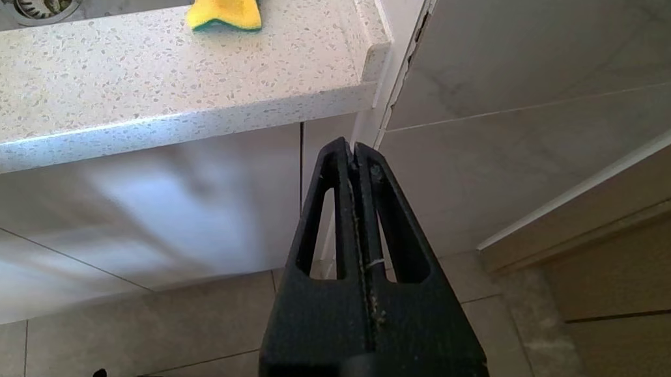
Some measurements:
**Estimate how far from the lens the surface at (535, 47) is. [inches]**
10.8 in.

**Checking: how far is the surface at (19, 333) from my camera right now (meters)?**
1.065 m.

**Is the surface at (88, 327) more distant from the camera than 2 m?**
No.

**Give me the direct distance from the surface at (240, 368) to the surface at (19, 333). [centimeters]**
60.0 cm.

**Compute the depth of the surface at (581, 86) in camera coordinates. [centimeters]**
34.9 cm.

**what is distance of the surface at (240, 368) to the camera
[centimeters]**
109.0 cm.

